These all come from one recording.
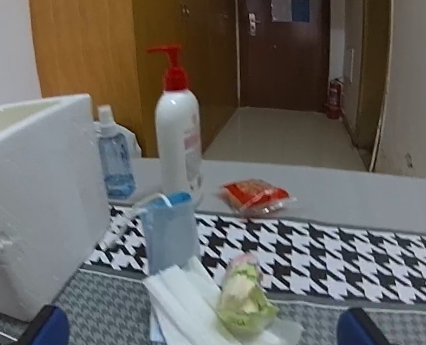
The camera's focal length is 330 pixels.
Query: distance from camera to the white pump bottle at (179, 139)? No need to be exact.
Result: 36 cm.
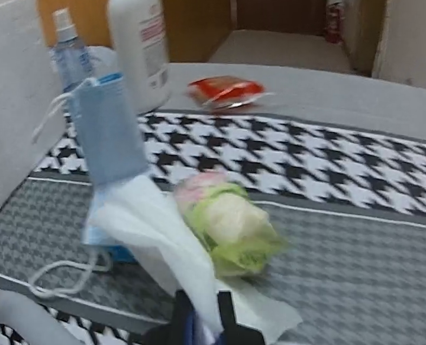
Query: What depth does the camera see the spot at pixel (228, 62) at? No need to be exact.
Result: 266 cm.
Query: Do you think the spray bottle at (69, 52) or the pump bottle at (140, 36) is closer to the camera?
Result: The pump bottle.
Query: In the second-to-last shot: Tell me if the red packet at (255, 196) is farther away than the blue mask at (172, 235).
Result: Yes.
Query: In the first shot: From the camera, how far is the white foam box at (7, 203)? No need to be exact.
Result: 21 cm.
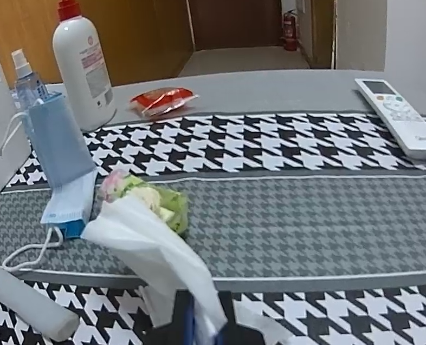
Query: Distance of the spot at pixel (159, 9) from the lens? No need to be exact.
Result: 247 cm.
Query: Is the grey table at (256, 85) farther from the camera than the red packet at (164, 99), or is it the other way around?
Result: The grey table.
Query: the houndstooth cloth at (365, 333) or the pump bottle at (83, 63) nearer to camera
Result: The houndstooth cloth.
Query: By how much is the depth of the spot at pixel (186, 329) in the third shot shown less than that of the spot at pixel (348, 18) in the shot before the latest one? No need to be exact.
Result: 264 cm.
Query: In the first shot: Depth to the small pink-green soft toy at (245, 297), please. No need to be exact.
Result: 22 cm.
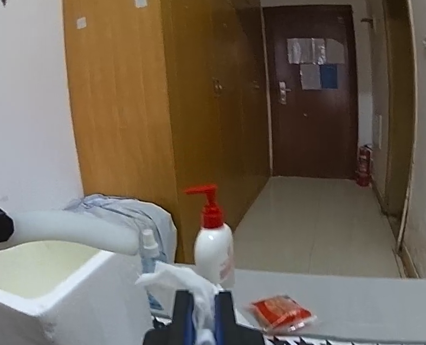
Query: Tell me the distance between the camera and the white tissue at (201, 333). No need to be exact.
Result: 10 cm.
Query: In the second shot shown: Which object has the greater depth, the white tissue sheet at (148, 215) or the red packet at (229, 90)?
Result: The red packet.
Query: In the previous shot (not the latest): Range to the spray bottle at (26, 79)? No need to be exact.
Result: 40 cm.
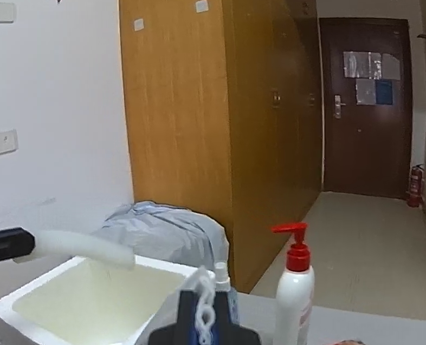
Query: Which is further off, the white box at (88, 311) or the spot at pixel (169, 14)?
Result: The spot at pixel (169, 14).
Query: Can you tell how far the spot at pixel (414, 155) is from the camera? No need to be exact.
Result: 320 cm.
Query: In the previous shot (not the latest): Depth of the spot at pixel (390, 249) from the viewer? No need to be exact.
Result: 203 cm.
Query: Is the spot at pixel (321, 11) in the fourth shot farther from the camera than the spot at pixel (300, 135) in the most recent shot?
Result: Yes.
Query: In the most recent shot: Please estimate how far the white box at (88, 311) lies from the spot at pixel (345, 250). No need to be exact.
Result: 225 cm.
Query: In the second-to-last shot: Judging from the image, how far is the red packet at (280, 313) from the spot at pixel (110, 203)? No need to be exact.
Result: 135 cm.
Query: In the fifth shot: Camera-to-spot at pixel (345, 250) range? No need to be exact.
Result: 227 cm.
